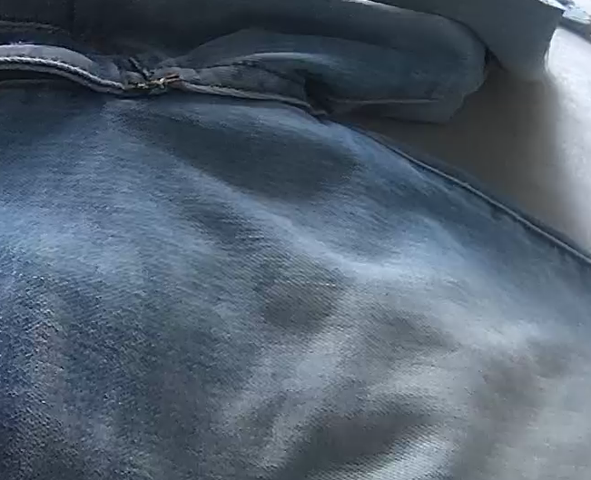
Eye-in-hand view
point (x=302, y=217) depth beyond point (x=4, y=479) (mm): 86
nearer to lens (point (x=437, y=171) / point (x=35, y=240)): point (x=35, y=240)
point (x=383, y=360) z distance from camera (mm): 183
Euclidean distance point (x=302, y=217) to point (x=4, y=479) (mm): 119
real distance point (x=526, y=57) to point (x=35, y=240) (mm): 274
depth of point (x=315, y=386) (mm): 168
